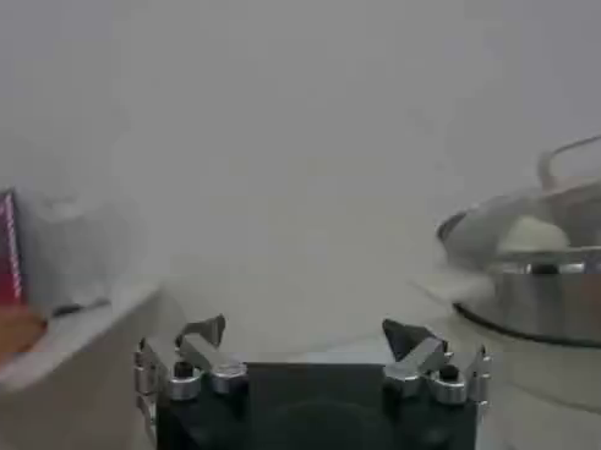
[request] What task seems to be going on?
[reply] Unclear; perhaps handling kitchen items
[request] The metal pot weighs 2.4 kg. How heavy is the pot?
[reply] The pot weighs 2.4 kg.
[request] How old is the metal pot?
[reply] Can't tell from the photo
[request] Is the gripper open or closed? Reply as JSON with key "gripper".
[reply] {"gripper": "open"}
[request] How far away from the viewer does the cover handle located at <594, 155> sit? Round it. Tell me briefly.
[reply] Around 0.64 meters.
